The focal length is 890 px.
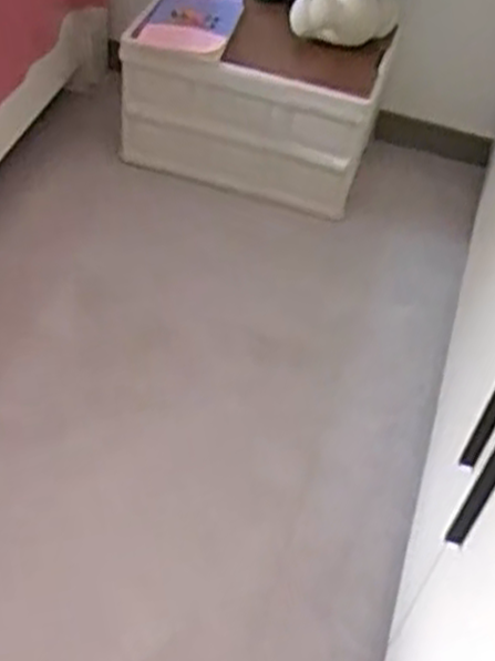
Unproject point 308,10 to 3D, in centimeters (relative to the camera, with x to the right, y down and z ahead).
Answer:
(10.5, -55.3, 160.9)

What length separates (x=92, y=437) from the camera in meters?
1.435

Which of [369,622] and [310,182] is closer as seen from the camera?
[369,622]

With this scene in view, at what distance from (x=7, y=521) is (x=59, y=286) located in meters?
0.526

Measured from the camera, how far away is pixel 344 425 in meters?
1.485

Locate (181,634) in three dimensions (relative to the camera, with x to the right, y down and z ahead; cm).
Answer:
(-9.6, 43.8, 124.2)

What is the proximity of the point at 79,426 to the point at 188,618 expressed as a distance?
38.4 centimetres

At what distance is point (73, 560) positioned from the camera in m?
1.312

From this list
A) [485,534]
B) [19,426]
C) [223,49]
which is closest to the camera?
[485,534]

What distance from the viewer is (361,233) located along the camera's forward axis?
179.6 centimetres

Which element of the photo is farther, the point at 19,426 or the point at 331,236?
the point at 331,236

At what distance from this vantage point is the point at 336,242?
70.91 inches

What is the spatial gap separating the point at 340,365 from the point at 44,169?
690 mm

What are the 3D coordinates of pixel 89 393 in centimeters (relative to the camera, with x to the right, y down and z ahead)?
(-27.6, 11.0, 153.4)

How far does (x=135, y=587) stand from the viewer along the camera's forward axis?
128.5cm

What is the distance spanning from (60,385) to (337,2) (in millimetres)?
811

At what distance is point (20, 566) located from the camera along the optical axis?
1.306 m

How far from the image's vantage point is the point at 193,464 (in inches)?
55.11

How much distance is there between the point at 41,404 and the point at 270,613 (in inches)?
21.33

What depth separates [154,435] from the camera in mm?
1449

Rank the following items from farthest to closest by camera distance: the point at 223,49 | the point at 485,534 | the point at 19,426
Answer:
the point at 223,49 > the point at 19,426 > the point at 485,534

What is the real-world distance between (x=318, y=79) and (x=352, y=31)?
0.101m
